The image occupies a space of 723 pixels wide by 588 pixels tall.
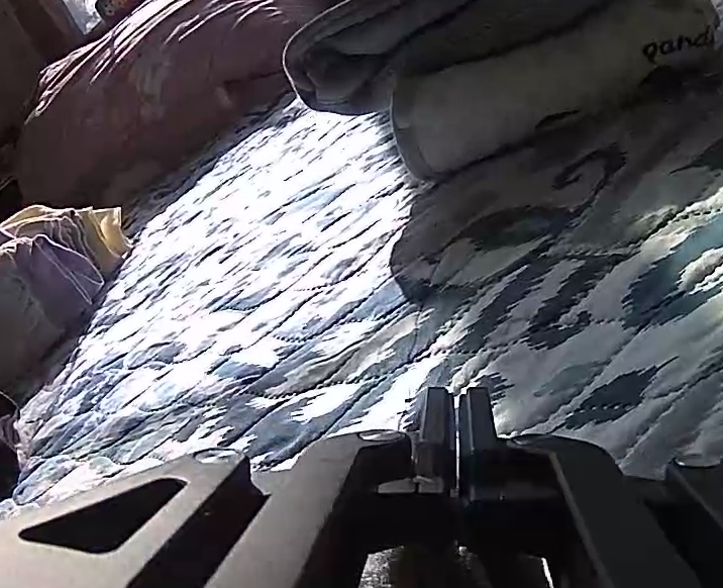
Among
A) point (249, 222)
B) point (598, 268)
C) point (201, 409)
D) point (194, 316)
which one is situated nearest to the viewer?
point (598, 268)

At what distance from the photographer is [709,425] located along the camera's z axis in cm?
18.3

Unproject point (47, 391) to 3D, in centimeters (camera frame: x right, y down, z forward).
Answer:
(-29.5, 9.5, 66.1)

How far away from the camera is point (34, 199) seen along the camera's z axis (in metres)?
1.428

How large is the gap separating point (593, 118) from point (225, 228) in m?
0.399

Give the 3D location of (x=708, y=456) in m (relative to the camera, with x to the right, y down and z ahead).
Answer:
(0.087, 0.043, 0.175)

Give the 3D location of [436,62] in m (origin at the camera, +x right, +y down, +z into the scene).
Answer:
(0.043, -0.137, 0.432)

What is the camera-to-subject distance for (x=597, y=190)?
32.5 cm

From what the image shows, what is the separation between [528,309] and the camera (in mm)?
287

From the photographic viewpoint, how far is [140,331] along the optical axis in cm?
59.3

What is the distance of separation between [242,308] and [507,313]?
0.777ft

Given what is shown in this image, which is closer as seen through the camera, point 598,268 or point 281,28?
point 598,268

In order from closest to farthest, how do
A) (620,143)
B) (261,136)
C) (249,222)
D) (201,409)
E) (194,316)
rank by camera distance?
(620,143)
(201,409)
(194,316)
(249,222)
(261,136)

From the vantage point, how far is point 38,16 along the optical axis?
6.245ft

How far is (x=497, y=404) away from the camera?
0.257 metres

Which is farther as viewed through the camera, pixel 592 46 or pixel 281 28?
pixel 281 28

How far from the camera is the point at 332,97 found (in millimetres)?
471

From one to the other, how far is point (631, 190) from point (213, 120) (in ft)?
3.723

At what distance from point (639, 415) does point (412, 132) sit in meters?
0.257

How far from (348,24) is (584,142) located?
17.1 centimetres

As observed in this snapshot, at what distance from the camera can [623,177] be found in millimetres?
319

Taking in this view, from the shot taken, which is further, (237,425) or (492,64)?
(492,64)

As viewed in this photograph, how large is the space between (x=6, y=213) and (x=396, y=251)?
167.2cm
